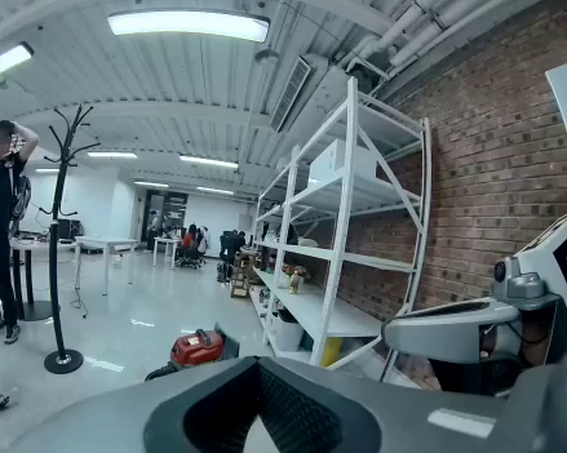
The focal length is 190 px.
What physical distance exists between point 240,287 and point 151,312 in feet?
5.654

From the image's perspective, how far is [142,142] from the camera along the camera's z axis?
3605mm

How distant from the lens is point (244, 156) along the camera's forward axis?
434.2cm

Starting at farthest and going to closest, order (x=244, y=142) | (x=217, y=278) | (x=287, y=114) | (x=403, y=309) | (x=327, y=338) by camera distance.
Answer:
(x=217, y=278) > (x=244, y=142) > (x=287, y=114) > (x=327, y=338) > (x=403, y=309)

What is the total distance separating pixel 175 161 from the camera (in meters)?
4.684

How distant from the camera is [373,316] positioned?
1377 millimetres

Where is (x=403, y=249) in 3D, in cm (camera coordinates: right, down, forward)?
(85.3, 13.8, 129.8)

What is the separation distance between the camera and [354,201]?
4.890ft

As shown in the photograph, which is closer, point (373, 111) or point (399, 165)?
point (373, 111)

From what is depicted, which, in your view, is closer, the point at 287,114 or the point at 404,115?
the point at 404,115

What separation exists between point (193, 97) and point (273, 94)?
1115 millimetres

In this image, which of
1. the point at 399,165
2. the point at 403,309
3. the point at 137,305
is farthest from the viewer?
the point at 137,305

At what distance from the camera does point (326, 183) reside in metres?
1.148

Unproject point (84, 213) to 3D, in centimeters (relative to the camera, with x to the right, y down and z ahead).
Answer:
(-547.2, -64.2, 389.8)

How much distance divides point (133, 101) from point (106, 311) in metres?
2.991

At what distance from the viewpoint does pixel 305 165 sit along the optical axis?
6.584 ft

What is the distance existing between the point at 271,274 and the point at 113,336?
1.985 m

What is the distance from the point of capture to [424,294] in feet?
3.408

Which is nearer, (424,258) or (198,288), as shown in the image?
(424,258)

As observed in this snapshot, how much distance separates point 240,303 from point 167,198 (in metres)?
4.160

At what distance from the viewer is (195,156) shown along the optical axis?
3655 mm

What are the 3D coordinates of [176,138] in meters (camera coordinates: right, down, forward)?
(-2.120, -1.892, 3.594)

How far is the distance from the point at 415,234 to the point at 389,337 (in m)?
1.357
